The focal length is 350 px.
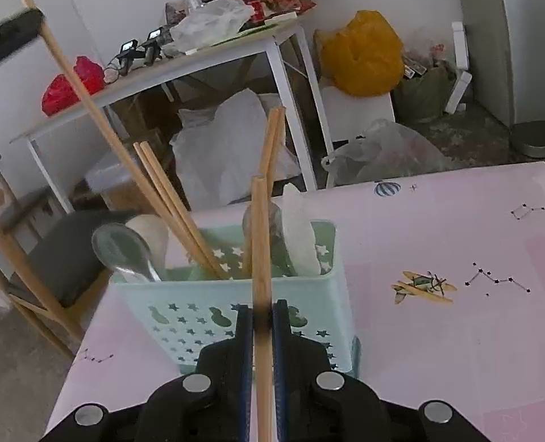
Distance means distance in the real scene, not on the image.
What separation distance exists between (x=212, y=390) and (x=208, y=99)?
1.930 meters

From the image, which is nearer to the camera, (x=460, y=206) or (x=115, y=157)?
(x=460, y=206)

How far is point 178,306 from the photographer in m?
0.258

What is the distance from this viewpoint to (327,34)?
1.649 metres

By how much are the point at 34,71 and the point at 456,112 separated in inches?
102.83

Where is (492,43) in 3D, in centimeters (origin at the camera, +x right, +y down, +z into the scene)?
(110.6, -89.3, 133.0)

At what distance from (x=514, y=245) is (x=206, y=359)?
39.6cm

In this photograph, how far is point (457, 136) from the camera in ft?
5.108

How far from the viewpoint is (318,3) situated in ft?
5.722

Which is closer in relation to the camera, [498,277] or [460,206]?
[498,277]

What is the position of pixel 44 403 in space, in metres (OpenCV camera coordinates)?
(-0.781, 0.625, 0.892)

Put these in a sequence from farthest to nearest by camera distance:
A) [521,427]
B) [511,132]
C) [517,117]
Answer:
[517,117] > [511,132] > [521,427]

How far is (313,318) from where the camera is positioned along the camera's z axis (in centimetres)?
23.2

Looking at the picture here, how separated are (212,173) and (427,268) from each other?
1.309 meters

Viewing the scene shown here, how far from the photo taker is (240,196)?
5.352 ft

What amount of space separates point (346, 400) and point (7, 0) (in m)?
2.619

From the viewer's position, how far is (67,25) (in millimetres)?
1938

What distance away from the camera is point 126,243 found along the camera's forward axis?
28.1 centimetres

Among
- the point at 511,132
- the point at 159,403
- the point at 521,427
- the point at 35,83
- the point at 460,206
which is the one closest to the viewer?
the point at 159,403

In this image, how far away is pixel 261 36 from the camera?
2.652 feet

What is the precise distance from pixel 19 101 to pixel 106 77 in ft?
3.033

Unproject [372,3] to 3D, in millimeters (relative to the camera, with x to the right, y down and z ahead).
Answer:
(586, -1254, 1678)
